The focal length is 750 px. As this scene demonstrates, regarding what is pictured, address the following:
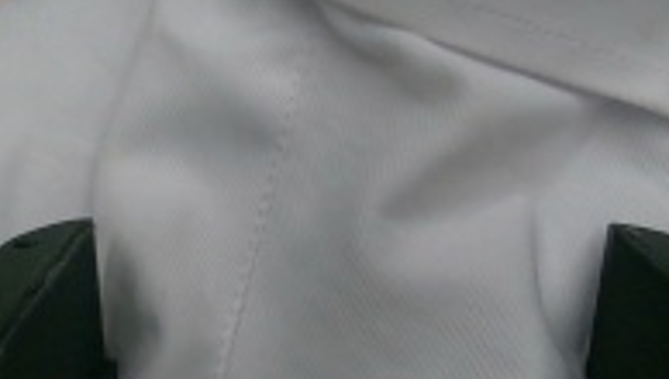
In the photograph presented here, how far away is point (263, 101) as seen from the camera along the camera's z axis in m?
0.109

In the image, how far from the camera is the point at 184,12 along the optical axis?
12.4 centimetres

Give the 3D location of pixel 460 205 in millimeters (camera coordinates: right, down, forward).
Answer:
(17, 2, 104)

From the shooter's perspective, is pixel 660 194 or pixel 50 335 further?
pixel 660 194

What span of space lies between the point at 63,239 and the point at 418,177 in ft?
0.156

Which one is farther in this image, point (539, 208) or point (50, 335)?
point (539, 208)

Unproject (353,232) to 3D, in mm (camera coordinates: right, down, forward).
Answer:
(2, 6, 100)

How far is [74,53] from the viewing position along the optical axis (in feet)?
0.396

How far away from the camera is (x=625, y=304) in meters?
0.086

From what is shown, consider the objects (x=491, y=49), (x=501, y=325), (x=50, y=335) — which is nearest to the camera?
(x=50, y=335)

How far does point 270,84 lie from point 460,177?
1.21 inches

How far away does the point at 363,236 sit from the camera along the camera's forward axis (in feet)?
0.327

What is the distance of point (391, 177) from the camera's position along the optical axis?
103mm

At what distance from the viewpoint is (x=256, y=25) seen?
12.2cm

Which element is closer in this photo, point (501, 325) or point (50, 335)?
point (50, 335)

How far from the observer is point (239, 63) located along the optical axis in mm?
114

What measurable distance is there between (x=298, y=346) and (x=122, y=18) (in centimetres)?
6.7

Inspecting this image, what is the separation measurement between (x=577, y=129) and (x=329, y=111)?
0.037 meters

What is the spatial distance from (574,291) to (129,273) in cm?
5.8

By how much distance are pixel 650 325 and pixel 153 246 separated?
61mm

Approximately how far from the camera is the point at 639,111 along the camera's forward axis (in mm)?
119

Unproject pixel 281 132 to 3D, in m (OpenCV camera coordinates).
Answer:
(-0.008, -0.008, 0.107)

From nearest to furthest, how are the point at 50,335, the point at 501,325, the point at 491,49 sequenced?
the point at 50,335 → the point at 501,325 → the point at 491,49
